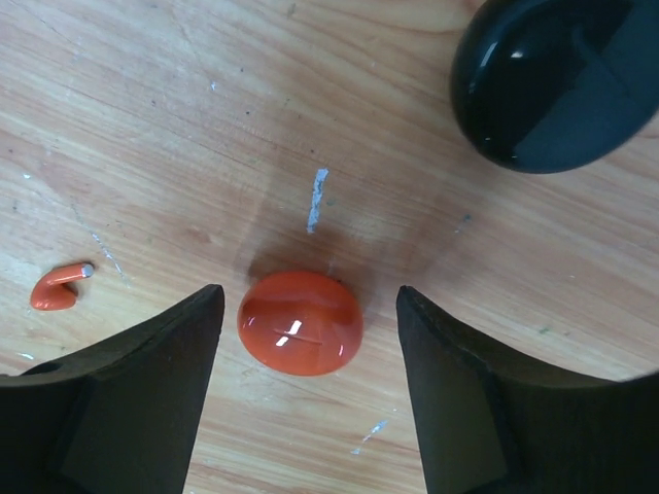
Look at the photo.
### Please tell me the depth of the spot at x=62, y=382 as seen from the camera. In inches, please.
2.4 in

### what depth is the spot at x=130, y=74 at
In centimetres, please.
11.7 cm

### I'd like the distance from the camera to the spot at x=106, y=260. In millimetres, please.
163 mm

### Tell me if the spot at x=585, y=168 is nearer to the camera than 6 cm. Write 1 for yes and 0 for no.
0

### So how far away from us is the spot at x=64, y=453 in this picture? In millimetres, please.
61 mm

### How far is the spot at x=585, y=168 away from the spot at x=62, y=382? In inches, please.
5.5 in

